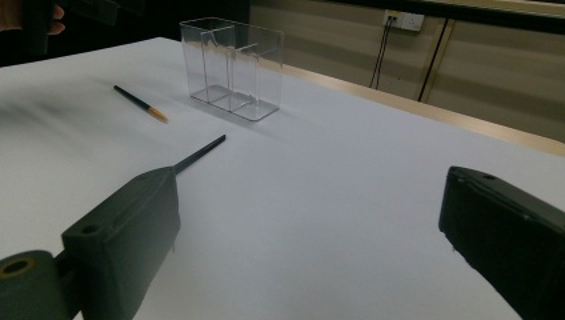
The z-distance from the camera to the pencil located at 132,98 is 15.6in.
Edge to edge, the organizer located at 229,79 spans 5.1in.
